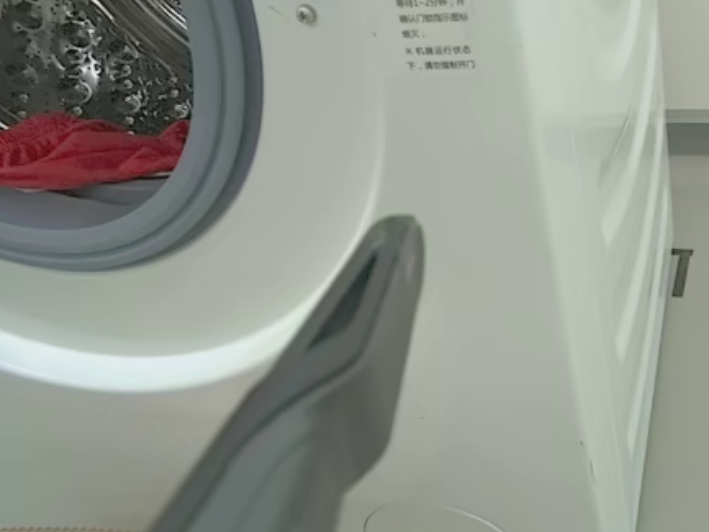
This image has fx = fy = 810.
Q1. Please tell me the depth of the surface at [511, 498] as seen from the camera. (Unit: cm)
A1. 46.0 centimeters

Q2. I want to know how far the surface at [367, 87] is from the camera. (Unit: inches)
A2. 13.3 inches

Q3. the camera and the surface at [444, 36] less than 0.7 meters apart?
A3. yes

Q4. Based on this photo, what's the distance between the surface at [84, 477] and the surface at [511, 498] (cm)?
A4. 30.0 centimeters

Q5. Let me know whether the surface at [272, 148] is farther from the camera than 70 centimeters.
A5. no

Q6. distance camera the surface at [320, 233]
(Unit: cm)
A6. 40.5 centimeters

